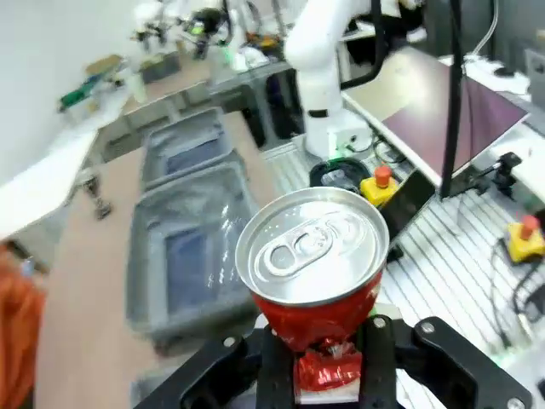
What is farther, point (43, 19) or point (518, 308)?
point (43, 19)

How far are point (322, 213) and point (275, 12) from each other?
2.258 metres

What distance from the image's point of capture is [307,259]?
9.3 cm

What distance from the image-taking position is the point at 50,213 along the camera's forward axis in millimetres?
829

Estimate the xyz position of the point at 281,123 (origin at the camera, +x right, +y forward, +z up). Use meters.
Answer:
(0.067, 2.287, 0.647)

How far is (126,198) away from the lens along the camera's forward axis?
0.737 metres

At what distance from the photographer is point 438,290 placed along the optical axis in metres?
0.533

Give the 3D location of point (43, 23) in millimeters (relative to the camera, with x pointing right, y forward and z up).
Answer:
(-2200, 1956, 1779)

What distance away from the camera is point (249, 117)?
2.263 m

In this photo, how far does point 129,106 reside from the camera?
157.5cm

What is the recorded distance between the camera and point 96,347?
1.469ft

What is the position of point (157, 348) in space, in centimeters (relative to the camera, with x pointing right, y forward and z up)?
(-18.2, 43.1, -21.9)

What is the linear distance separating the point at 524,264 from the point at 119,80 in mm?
2604

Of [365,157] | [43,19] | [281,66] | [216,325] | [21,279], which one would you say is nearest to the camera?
[216,325]

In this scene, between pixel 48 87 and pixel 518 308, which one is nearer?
pixel 518 308

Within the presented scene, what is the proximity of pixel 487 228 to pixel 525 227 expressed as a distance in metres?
0.129

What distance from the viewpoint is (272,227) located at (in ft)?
0.358

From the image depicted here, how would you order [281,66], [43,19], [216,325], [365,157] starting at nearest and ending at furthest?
1. [216,325]
2. [365,157]
3. [281,66]
4. [43,19]

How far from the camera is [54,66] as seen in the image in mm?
2190

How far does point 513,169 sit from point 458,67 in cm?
34.7

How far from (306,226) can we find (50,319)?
0.669 metres

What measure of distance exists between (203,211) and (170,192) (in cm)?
7.5

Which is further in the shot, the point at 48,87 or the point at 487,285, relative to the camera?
the point at 48,87
